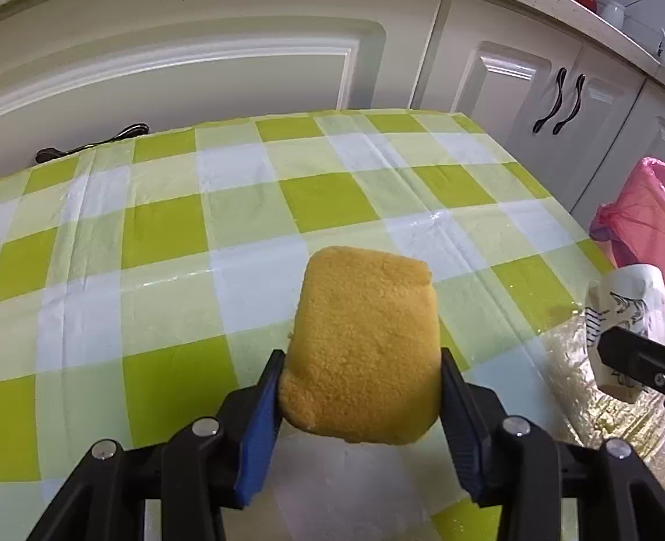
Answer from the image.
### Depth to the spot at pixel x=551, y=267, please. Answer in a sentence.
From where the picture was taken, the spot at pixel x=551, y=267 is about 9.3 inches away.

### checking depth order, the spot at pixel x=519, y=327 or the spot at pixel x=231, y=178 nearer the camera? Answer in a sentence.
Checking the spot at pixel x=519, y=327 against the spot at pixel x=231, y=178, the one with less depth is the spot at pixel x=519, y=327.

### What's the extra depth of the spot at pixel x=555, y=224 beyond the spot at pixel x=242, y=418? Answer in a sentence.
The depth gap between the spot at pixel x=242, y=418 and the farther spot at pixel x=555, y=224 is 7.4 inches.

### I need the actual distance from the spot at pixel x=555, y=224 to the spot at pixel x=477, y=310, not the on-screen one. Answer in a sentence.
The segment joining the spot at pixel x=555, y=224 and the spot at pixel x=477, y=310 has a length of 5.8 inches.

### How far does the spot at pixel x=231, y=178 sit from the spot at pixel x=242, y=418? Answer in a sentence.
A string stretched from the spot at pixel x=242, y=418 to the spot at pixel x=231, y=178 would measure 8.0 inches.

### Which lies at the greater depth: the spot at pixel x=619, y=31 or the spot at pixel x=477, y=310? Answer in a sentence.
Between the spot at pixel x=619, y=31 and the spot at pixel x=477, y=310, the greater distance from the camera belongs to the spot at pixel x=619, y=31.

